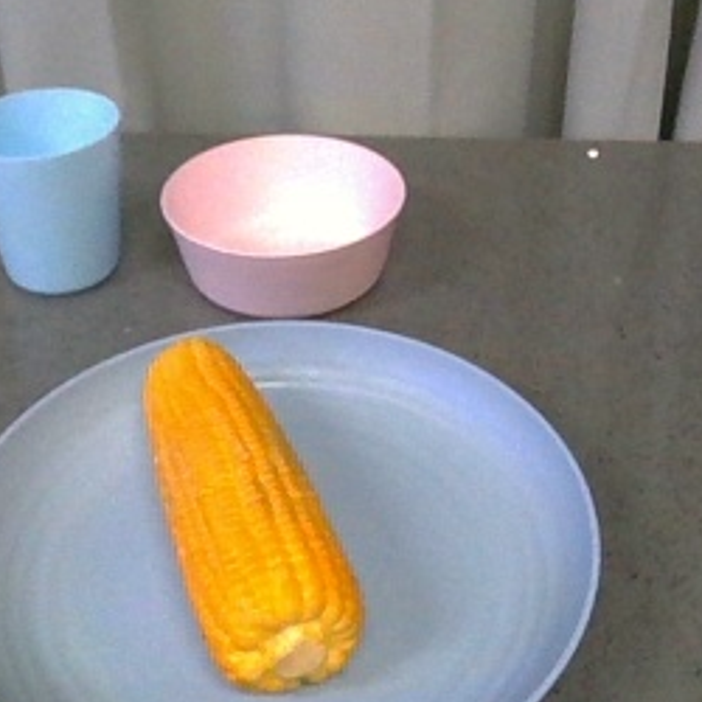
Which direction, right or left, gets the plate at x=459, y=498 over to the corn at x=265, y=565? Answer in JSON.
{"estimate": "left"}
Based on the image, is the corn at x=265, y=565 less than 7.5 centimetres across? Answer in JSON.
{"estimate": true}
